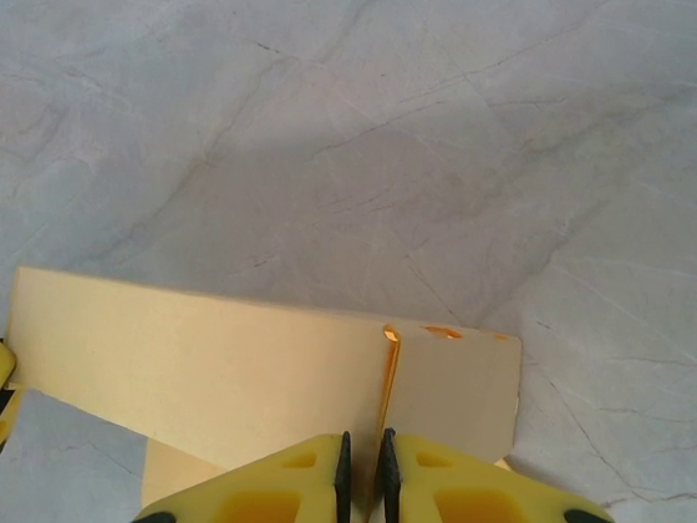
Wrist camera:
- depth to the spot at (652, 351): 152 mm
- the spot at (408, 313) depth from viewpoint: 199 mm
- the spot at (146, 169) range from camera: 303 mm
